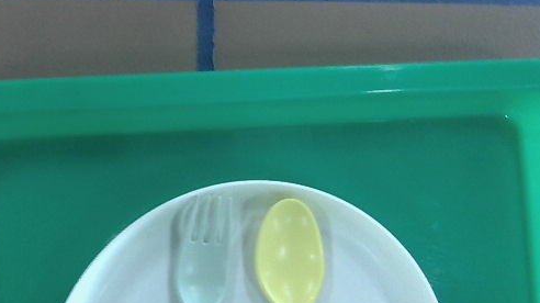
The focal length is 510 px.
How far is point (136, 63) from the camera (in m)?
0.261
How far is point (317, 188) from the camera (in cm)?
25.8
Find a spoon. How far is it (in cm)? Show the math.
Location: (290, 269)
Edges: (261, 288), (321, 288)
Size in pixels = 321 − 261 = 60 px
Physical size ≈ 2.8 cm
Distance from the camera = focal length × physical size / size in pixels = 510 × 2.8 / 60 = 23.8 cm
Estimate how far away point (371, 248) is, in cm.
24.4
